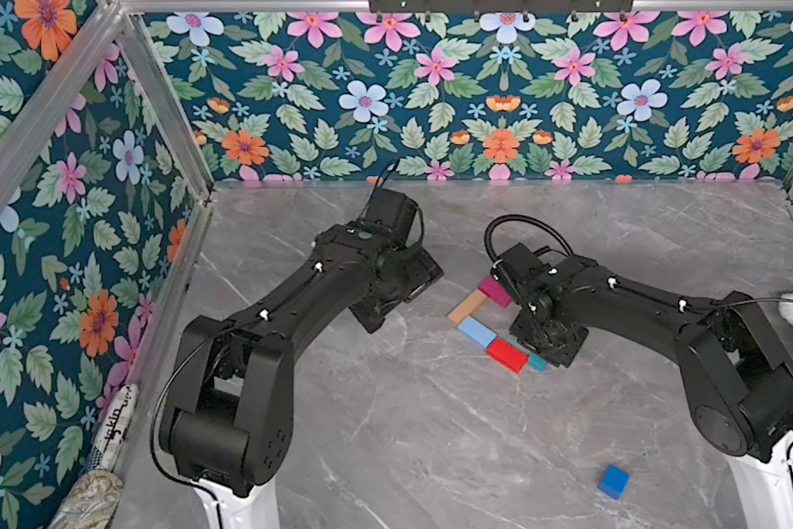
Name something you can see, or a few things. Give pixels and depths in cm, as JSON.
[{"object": "natural wood block", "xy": [477, 300], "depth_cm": 104.8}, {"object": "magenta rectangular block", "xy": [490, 286], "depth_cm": 106.2}, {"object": "blue square block", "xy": [614, 483], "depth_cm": 85.9}, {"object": "black hook rail", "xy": [529, 2], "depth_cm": 93.9}]
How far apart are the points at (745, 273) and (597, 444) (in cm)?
42.9
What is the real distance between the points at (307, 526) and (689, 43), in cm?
94.0
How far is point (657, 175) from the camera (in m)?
1.25
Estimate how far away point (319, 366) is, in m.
0.98
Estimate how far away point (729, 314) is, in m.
0.59
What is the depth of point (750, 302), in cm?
58.2
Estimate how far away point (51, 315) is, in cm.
85.1
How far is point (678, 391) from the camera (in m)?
0.59
